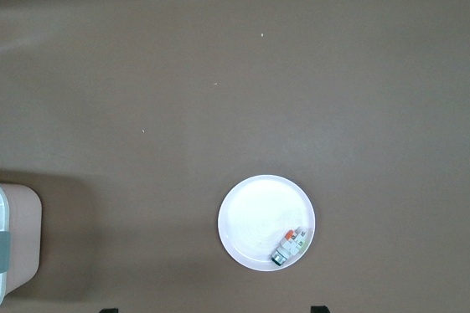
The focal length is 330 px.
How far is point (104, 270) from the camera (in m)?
0.643
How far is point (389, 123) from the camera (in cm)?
61.8
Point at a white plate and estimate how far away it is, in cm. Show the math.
Location: (265, 206)
Edges: (218, 223), (314, 223)
Apparent span = 314 - 218 = 96 px
Actual span ≈ 18.4 cm
Depth = focal length · actual span / apparent span = 330 · 18.4 / 96 = 63.2 cm
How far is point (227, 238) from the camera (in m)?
0.624
